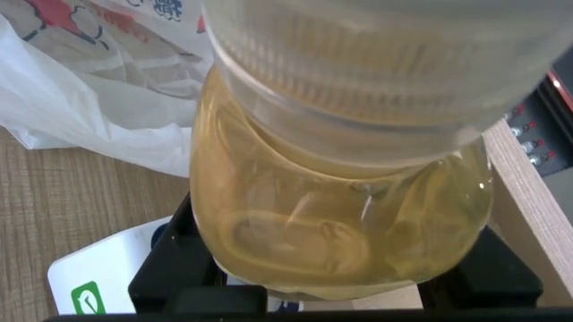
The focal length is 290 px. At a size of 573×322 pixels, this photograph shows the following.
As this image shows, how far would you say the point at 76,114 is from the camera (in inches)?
4.94

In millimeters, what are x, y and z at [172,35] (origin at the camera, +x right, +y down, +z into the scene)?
(-120, -133, 308)

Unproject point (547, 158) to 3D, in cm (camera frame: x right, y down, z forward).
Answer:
(141.3, -0.5, 154.1)

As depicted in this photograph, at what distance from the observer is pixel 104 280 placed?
133 mm

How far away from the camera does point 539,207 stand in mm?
275

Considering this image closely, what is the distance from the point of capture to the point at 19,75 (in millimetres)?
115

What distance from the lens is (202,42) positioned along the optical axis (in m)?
0.336

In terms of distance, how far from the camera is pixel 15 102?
12.2cm

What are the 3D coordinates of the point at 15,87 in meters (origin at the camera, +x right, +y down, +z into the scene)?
(-0.108, -0.029, 0.115)

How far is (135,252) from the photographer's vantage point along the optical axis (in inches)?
5.27

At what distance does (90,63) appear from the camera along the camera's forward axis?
0.713ft

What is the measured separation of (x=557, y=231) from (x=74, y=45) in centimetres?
44.2

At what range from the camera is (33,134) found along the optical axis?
0.159 meters
